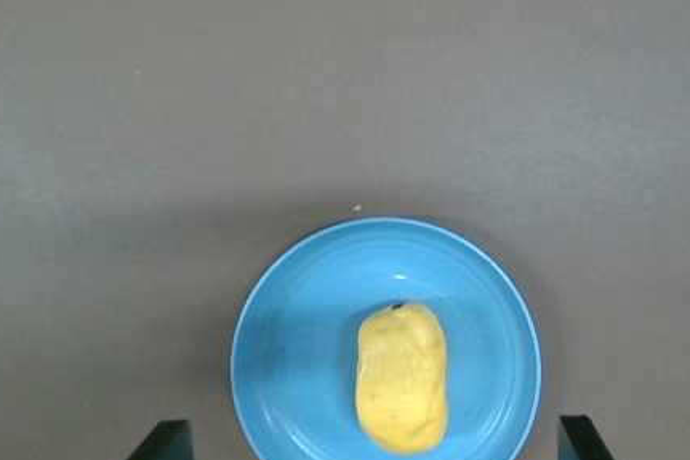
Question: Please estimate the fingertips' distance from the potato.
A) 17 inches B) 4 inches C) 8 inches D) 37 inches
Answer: C

